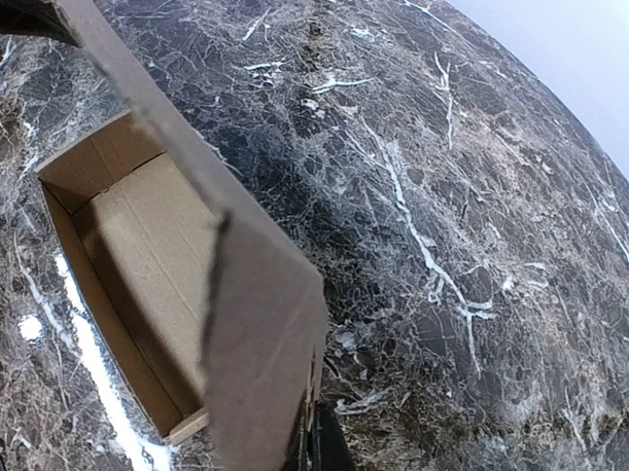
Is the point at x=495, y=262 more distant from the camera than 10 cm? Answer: yes
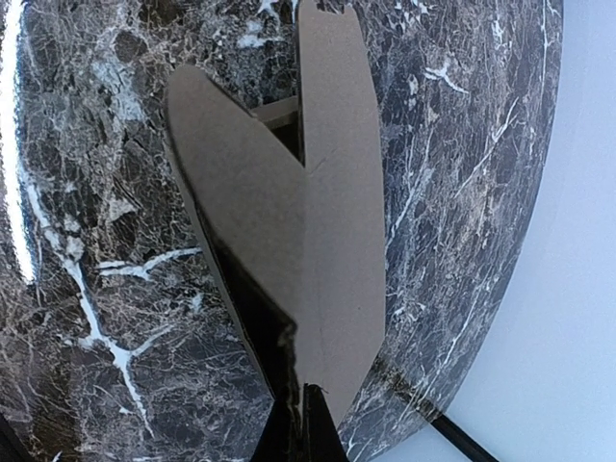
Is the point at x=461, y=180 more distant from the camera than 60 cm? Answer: no
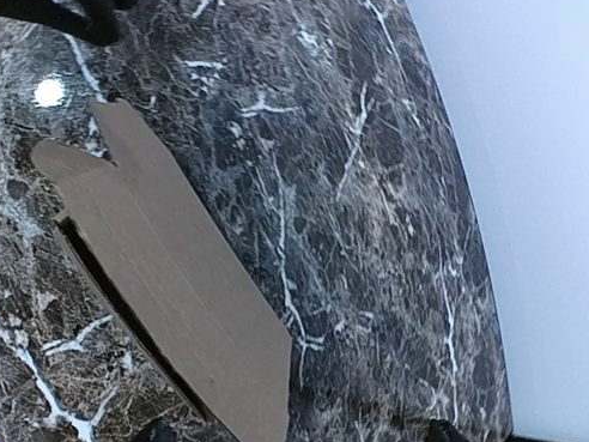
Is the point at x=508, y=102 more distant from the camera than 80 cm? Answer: no
